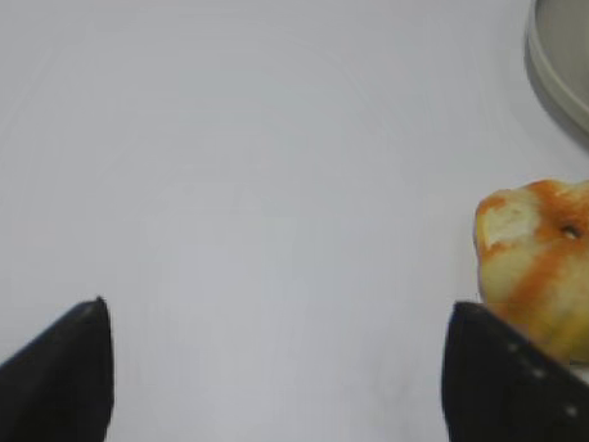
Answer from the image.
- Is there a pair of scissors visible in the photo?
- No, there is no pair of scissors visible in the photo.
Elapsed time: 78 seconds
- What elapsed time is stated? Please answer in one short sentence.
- The stated elapsed time is 78 seconds.
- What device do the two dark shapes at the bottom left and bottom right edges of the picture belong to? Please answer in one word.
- Gripper
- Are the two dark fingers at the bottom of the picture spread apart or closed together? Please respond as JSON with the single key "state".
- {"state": "apart"}
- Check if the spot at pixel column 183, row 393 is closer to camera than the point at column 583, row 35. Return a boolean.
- True
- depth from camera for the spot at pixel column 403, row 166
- 405mm
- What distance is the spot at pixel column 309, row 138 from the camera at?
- 417mm
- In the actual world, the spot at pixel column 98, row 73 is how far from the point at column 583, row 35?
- 341mm
